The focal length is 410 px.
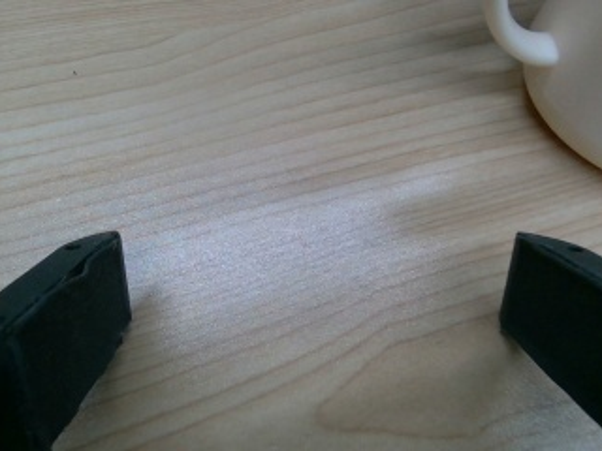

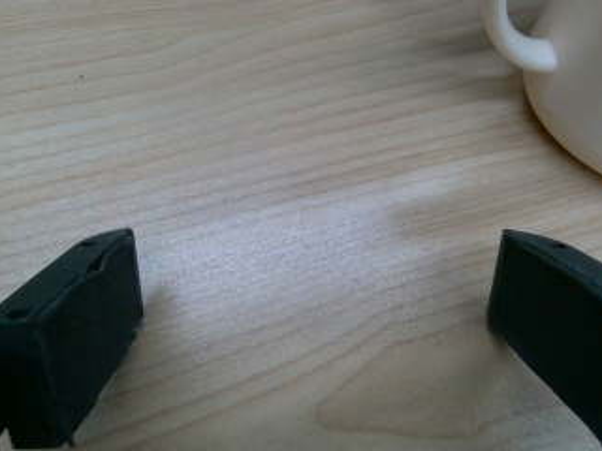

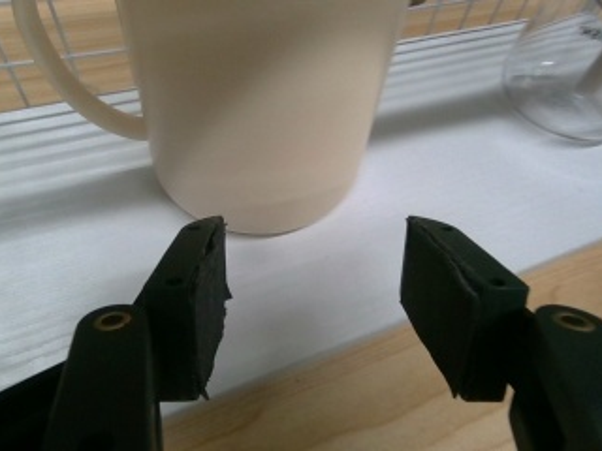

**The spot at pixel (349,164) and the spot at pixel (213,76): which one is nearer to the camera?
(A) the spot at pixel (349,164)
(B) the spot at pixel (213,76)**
(B) the spot at pixel (213,76)

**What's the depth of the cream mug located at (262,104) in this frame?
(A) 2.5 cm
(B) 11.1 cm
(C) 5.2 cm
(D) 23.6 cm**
(B) 11.1 cm

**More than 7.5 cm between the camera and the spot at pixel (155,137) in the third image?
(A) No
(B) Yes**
(B) Yes

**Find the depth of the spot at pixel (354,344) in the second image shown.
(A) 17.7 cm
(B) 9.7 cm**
(B) 9.7 cm

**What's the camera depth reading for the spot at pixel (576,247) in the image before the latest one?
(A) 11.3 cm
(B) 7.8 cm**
(A) 11.3 cm

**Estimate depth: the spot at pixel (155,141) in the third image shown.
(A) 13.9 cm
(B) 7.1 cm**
(A) 13.9 cm

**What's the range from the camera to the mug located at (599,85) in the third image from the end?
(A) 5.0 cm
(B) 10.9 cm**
(B) 10.9 cm

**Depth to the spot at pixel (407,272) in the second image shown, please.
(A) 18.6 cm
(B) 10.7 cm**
(B) 10.7 cm

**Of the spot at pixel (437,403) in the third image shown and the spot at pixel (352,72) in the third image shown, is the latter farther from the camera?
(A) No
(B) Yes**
(A) No

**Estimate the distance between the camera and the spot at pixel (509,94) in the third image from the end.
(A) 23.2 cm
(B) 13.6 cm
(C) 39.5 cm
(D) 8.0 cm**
(B) 13.6 cm

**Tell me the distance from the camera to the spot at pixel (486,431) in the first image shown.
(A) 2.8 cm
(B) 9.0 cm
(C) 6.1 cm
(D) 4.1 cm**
(B) 9.0 cm

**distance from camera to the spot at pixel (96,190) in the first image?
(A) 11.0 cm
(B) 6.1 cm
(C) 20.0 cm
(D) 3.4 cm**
(A) 11.0 cm

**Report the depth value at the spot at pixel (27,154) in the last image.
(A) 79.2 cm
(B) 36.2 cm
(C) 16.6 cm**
(C) 16.6 cm

